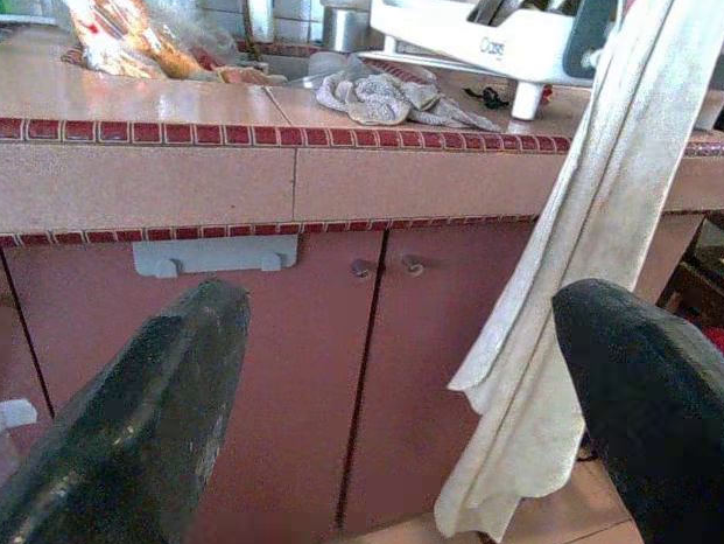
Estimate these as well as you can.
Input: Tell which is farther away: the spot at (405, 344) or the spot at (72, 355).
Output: the spot at (405, 344)
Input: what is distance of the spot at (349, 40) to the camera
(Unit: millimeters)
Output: about 779 millimetres
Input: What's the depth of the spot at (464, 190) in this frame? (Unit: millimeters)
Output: about 417 millimetres
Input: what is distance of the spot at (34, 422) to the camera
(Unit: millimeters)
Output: about 470 millimetres
